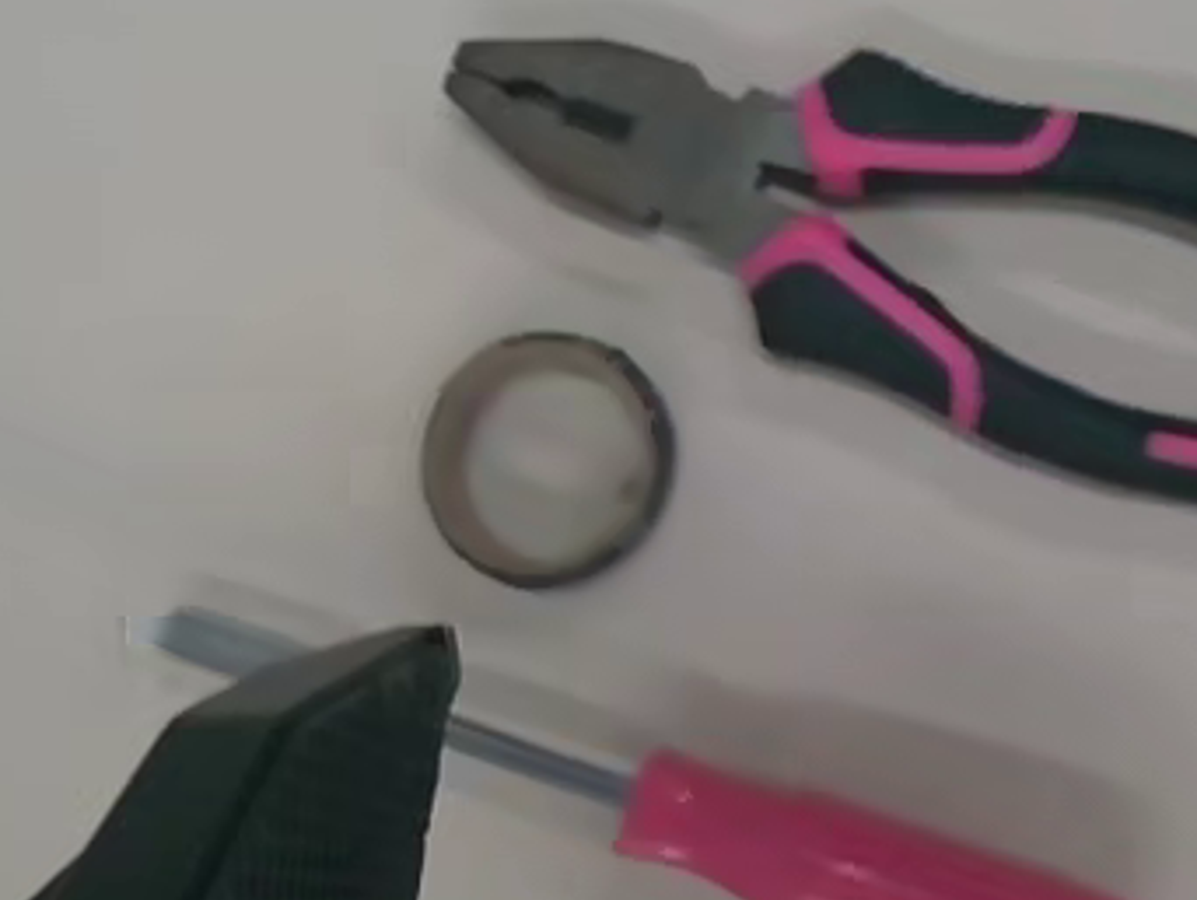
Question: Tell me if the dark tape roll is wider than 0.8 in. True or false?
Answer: true

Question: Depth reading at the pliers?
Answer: About 8.2 in from the camera.

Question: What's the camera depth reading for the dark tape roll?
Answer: Somewhere near 8.7 in.

